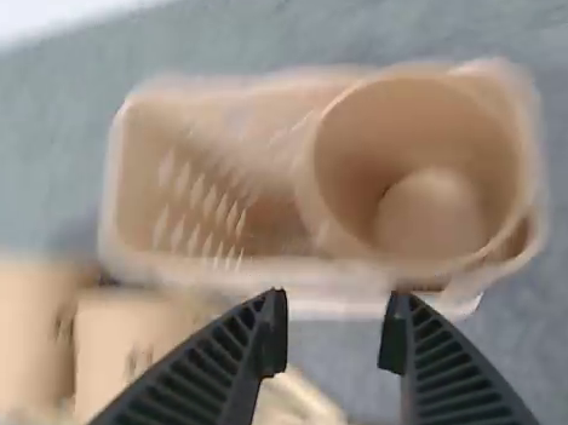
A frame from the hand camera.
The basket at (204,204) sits 10.4 inches from the camera.
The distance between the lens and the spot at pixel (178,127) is 9.0 inches.
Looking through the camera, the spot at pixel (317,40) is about 15.2 inches away.
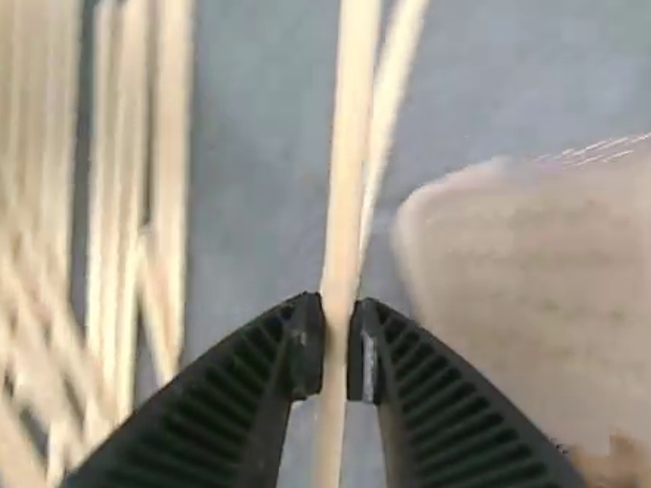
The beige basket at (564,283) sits 7.6 inches from the camera.
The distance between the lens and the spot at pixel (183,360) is 10.9 inches.
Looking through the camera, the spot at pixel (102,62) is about 10.3 inches away.
